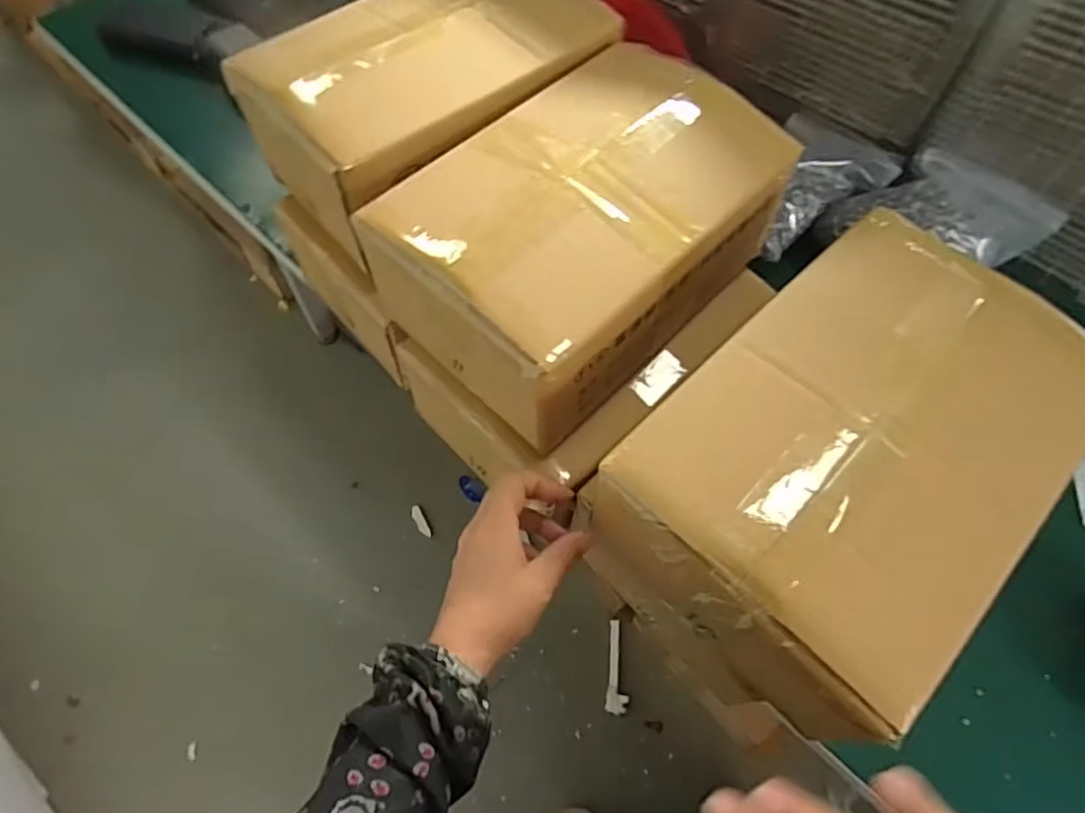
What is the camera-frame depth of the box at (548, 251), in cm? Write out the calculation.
Edge pixels: (434, 359), (720, 82)
True size parallel to the image plane ~ 27.8 cm
Size in the image = sqrt((720 - 434)**2 + (359 - 82)**2) = 398 px
Focal length ~ 630 px
Distance from the camera = focal length * true size / size in the image = 630 * 27.8 / 398 = 44.0 cm
